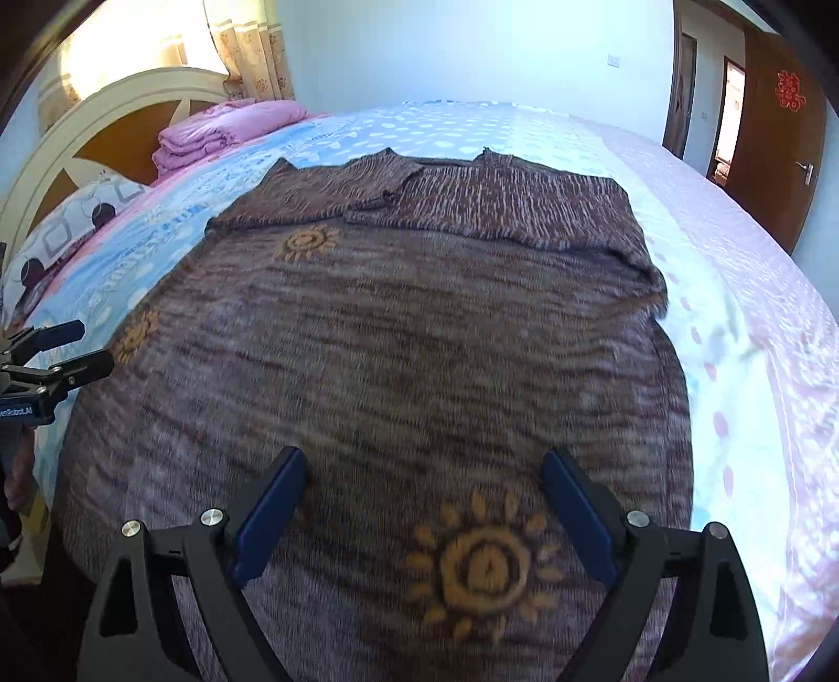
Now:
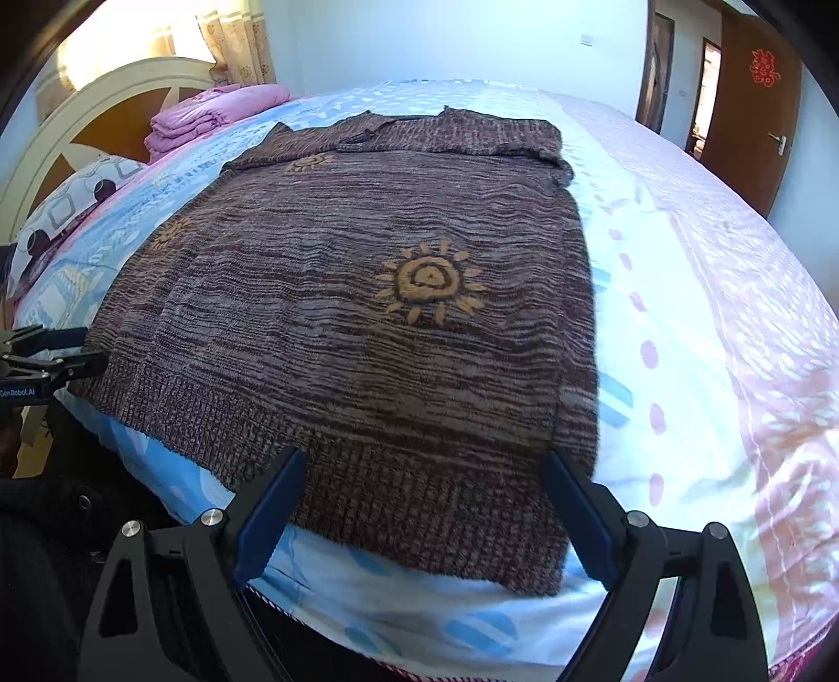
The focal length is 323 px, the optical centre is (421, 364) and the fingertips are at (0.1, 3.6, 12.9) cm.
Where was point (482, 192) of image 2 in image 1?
[562, 351]
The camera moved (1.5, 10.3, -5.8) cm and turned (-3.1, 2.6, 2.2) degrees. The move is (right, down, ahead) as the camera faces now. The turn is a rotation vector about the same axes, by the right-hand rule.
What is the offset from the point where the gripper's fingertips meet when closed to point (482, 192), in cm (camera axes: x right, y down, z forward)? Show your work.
Match in image 1: (562, 351)
Lens distortion: too large to triangulate
Depth by eye ≈ 19.6 cm
Right of the camera ≈ 4.2 cm
Down from the camera ≈ -11.8 cm
Offset = (right, down, depth) − fingertips = (4.2, -11.8, 19.6) − (0.1, 3.6, 12.9) = (4.1, -15.4, 6.7) cm
Would the fingertips close on that exact spot? no
